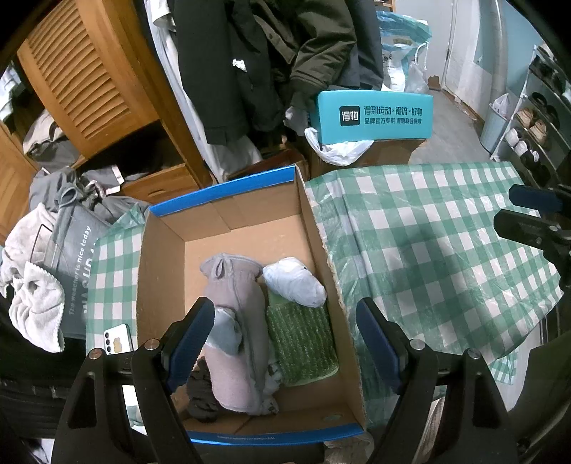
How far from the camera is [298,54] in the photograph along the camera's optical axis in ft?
1.250

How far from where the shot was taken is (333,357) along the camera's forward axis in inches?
9.50

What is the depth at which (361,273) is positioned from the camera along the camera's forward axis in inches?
11.39

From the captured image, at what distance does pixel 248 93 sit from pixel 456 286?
1.956ft

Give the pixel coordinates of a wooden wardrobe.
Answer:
(89, 82)

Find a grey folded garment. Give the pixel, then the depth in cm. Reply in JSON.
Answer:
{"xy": [235, 321], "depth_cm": 22.9}

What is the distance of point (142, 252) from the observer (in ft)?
0.809

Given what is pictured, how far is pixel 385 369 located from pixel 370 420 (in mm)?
235

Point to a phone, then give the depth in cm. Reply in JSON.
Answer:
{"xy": [118, 342], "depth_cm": 29.2}

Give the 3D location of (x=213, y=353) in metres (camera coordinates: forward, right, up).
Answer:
(0.230, -0.086, -0.136)

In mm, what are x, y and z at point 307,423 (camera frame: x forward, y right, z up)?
(179, 26, -202)

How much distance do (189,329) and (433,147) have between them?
4.148ft

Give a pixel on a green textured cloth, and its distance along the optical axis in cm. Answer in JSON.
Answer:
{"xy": [303, 342], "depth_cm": 23.9}

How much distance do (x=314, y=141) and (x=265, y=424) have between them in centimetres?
55.9

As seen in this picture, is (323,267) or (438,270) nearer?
(323,267)

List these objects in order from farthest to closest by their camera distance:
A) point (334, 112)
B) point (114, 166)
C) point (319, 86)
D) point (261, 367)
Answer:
1. point (114, 166)
2. point (334, 112)
3. point (319, 86)
4. point (261, 367)

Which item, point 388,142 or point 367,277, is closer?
point 367,277

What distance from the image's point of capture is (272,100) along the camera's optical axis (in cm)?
45.7

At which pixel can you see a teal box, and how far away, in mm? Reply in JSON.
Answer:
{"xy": [375, 116], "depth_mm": 439}

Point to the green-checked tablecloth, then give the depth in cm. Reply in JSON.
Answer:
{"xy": [428, 243], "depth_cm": 31.0}

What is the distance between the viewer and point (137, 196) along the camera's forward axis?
2.505ft

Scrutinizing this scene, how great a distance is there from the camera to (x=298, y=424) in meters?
0.180

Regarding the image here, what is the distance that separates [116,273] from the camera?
1.200 feet
